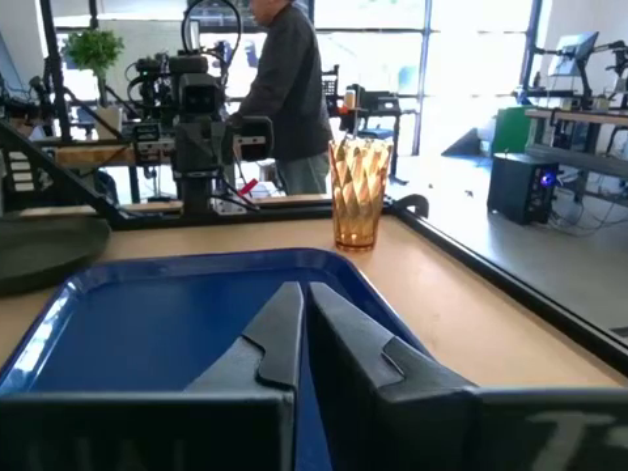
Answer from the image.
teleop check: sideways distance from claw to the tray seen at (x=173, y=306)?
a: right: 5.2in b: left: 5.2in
b
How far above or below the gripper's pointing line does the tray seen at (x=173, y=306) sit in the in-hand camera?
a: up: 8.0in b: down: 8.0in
b
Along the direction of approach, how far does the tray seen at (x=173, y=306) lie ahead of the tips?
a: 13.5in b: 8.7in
a
